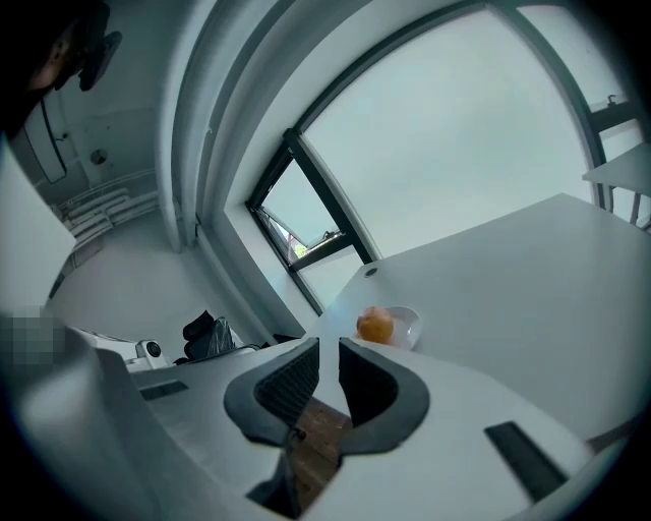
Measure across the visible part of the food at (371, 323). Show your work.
True size: about 6.9 cm
Edge pixels: (357, 322), (394, 327)
Size in pixels = sqrt((394 - 357)^2 + (327 - 322)^2) = 37 px
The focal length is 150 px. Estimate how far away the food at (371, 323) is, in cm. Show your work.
Depth = focal length * true size / size in pixels = 150 * 6.9 / 37 = 28.0 cm
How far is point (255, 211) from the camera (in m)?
1.512
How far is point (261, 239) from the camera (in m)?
1.522
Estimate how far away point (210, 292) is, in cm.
181.1
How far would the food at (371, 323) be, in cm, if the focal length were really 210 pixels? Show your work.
Depth = focal length * true size / size in pixels = 210 * 6.9 / 37 = 39.2 cm
